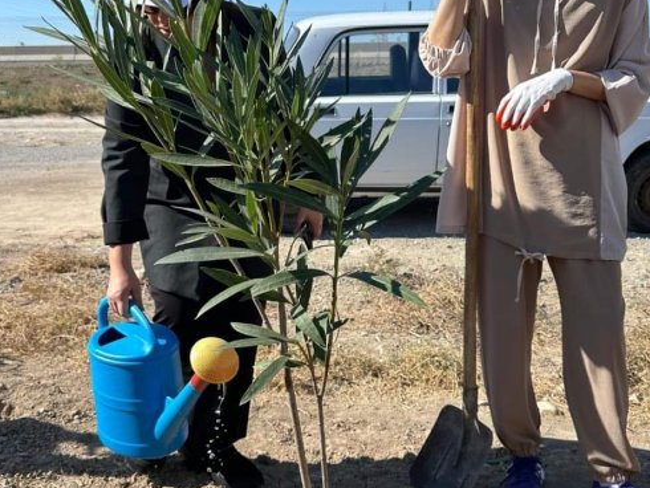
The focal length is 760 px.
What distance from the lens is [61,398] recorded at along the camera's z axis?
3.31 m

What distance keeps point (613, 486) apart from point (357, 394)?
1310 millimetres

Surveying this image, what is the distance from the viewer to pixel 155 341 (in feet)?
6.97

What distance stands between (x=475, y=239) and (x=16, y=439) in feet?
6.31

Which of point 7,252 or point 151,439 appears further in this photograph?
point 7,252

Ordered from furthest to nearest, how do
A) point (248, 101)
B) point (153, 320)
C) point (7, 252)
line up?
point (7, 252), point (153, 320), point (248, 101)

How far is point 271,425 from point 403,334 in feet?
4.05

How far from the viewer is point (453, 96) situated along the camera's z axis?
618 centimetres

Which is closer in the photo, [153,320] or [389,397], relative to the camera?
[153,320]

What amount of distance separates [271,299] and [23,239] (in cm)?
518

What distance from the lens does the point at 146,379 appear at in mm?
2073

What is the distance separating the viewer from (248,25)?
2245 millimetres

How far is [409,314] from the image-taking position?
436 centimetres

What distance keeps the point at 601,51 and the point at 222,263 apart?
4.02ft

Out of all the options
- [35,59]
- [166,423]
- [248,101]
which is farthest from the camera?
[35,59]

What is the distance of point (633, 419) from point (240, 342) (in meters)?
2.19

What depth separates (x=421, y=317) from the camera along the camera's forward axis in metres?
4.33

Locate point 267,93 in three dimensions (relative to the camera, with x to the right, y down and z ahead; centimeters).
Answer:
(-12, -31, 159)

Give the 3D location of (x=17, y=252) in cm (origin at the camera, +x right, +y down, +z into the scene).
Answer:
(-233, 7, 575)

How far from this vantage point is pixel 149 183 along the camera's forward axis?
2393 mm

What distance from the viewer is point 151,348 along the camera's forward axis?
207 centimetres

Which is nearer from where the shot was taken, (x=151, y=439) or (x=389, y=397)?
(x=151, y=439)

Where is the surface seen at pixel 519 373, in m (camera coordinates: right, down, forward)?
(0.60, 0.40, 2.38)
